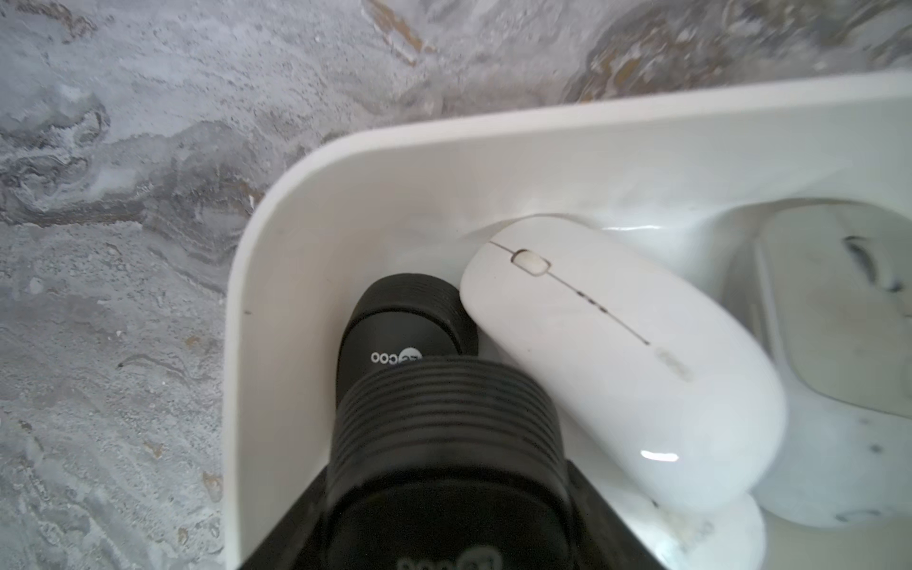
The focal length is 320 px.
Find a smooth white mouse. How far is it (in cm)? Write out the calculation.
Pixel: (644, 359)
Edge pixels: (570, 414), (696, 288)
Apparent span = sqrt((696 - 570)^2 + (414 - 288)^2) = 178 px
True span ≈ 5.5 cm
Depth = focal length * true span / apparent span = 320 * 5.5 / 178 = 9.9 cm
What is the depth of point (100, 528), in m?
0.184
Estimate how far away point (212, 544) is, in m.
0.171
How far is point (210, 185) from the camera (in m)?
0.174
